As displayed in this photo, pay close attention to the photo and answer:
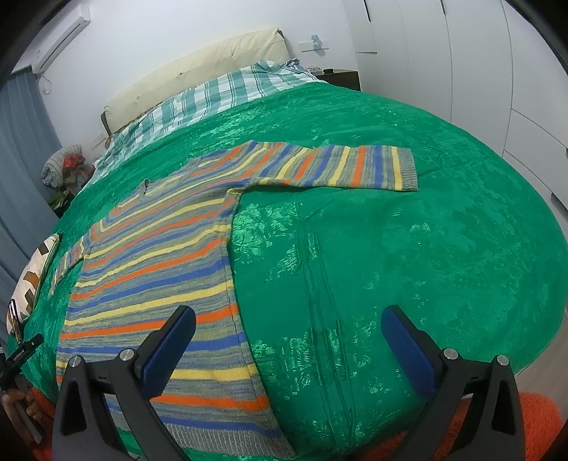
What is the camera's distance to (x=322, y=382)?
5.11 inches

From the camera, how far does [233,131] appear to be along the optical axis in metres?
0.529

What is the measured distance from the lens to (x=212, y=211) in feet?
0.896

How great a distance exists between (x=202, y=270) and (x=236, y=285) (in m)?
0.046

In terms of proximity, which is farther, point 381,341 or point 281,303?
point 281,303

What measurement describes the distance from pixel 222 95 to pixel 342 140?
1.230 meters

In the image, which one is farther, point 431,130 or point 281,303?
point 431,130

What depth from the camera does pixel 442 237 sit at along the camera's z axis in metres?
0.170

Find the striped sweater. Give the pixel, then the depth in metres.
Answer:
[160,270], 0.228 metres

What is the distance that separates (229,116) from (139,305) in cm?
73.9

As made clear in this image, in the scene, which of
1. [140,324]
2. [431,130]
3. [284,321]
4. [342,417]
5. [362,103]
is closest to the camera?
[342,417]

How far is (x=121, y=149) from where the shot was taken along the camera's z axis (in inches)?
46.17

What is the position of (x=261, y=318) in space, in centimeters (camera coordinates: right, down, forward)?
(-2.0, 5.9, 16.6)

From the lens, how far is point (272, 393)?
13.2 centimetres

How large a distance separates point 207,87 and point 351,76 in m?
1.057

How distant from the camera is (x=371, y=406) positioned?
4.39 inches

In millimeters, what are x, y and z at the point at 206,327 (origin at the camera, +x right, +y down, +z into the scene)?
(-68, 70, 167)

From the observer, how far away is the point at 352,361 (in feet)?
0.438
